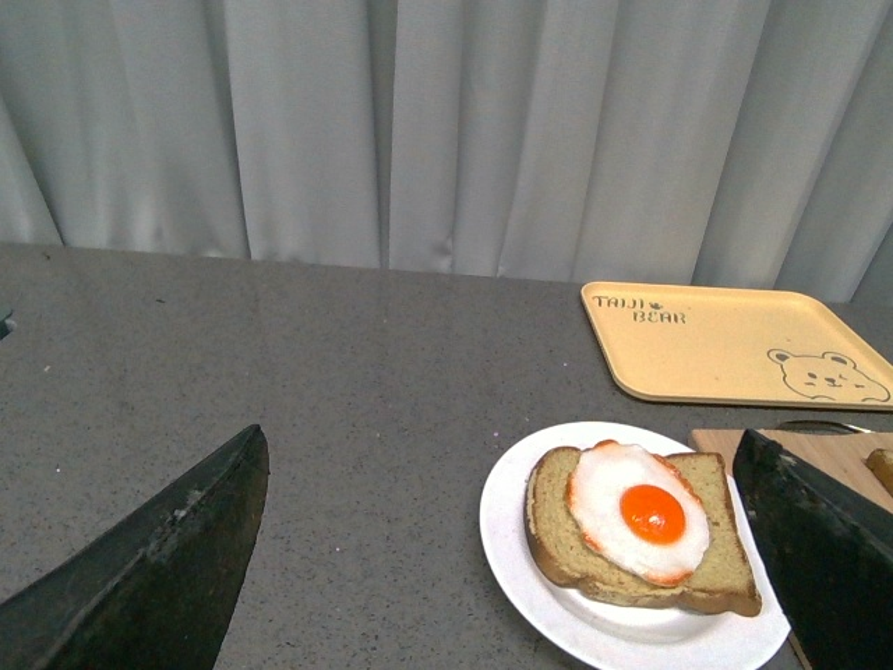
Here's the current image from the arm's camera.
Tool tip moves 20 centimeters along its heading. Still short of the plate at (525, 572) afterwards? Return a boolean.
False

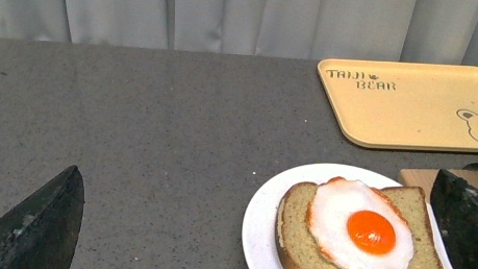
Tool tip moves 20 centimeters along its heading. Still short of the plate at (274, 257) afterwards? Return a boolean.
False

